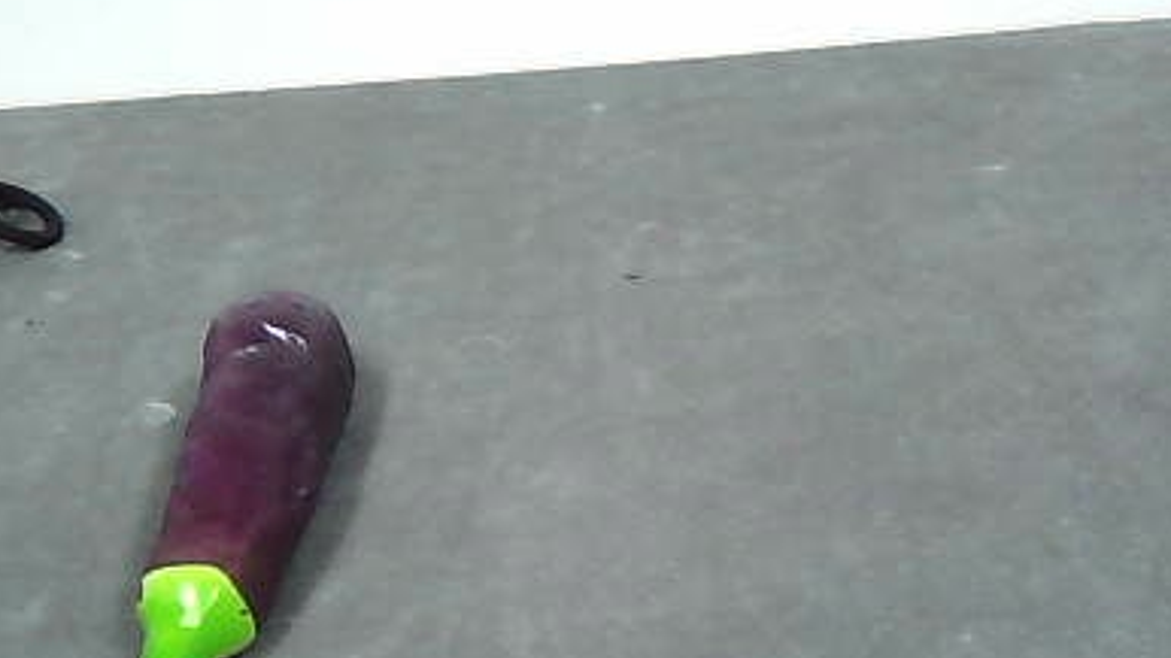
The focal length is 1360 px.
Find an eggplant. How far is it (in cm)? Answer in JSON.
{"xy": [277, 368], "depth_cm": 37.9}
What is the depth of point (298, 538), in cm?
35.8
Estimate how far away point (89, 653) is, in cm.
34.0
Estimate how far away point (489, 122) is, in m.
0.669
